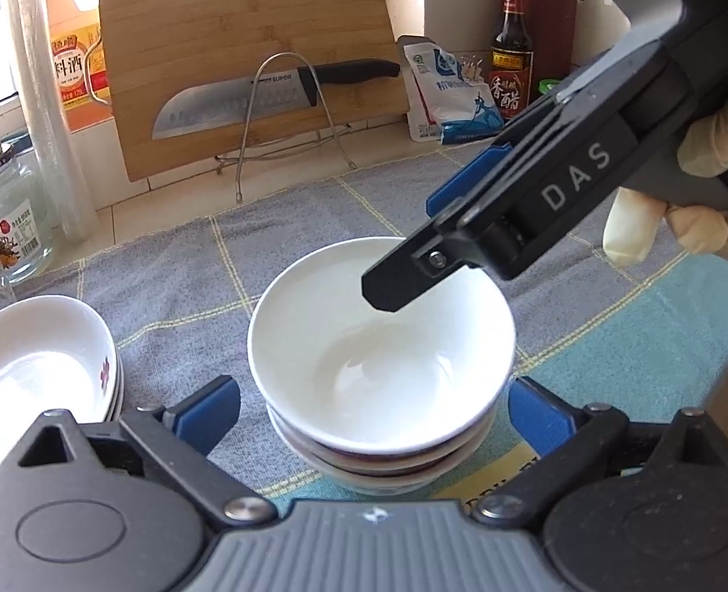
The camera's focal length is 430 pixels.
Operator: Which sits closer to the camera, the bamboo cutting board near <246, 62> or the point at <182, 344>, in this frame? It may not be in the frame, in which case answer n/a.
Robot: The point at <182, 344> is in front.
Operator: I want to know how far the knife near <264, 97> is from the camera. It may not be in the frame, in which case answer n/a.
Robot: Approximately 43.5 centimeters.
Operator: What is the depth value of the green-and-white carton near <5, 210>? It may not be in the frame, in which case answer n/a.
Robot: n/a
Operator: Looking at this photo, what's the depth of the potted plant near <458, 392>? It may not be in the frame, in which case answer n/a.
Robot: n/a
